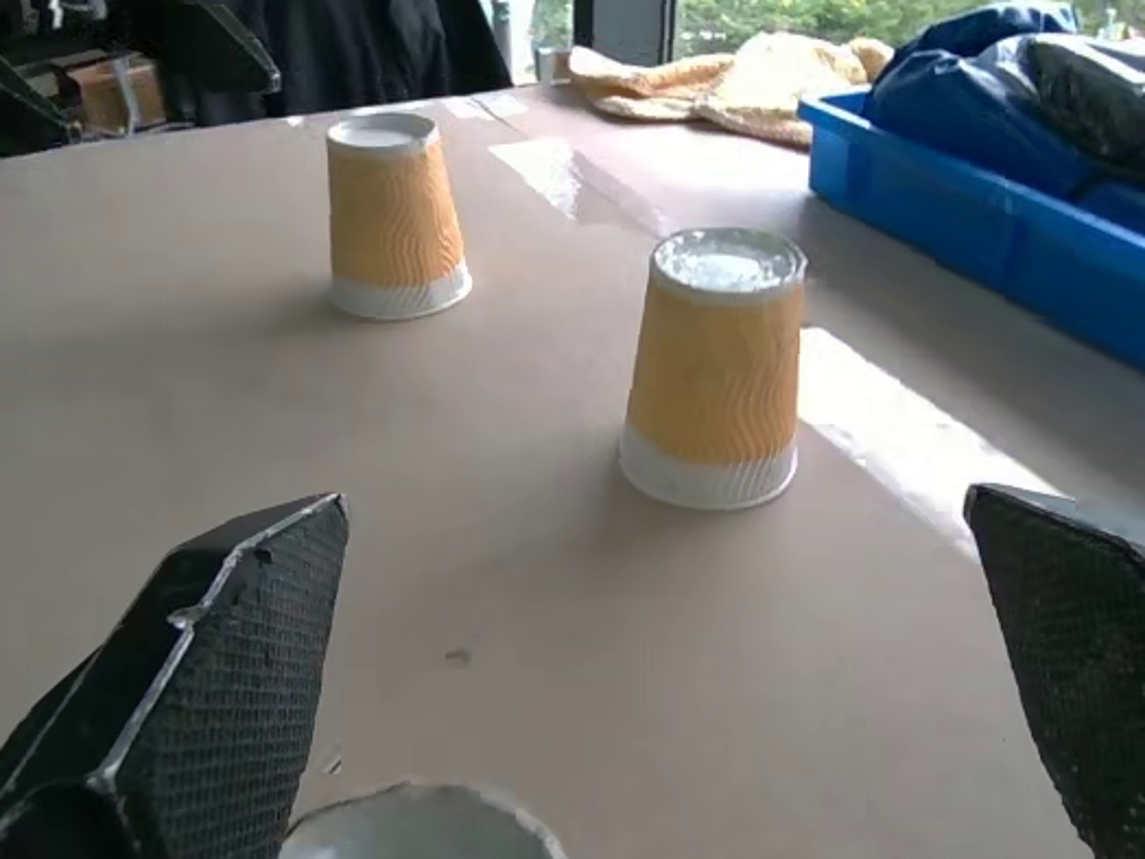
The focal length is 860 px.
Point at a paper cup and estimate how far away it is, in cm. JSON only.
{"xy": [713, 396], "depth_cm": 29.5}
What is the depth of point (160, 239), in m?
0.501
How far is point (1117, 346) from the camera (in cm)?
39.5
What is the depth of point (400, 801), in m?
0.219
